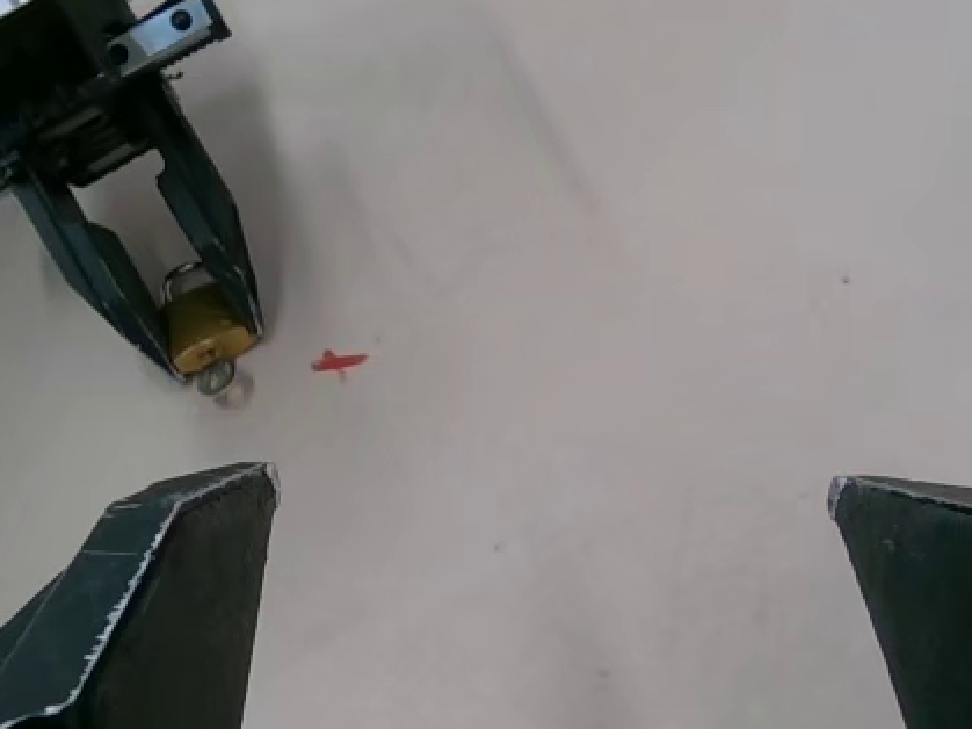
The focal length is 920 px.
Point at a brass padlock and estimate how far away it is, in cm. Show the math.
Position in the image: (207, 335)
Opposite edges: (171, 347), (229, 301)
Apparent span = sqrt((229 - 171)^2 + (347 - 301)^2) = 74 px
Real span: about 2.1 cm
Distance = focal length * real span / apparent span = 920 * 2.1 / 74 = 26.1 cm
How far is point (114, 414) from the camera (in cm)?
27.3
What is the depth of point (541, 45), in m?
0.312
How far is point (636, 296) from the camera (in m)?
0.255
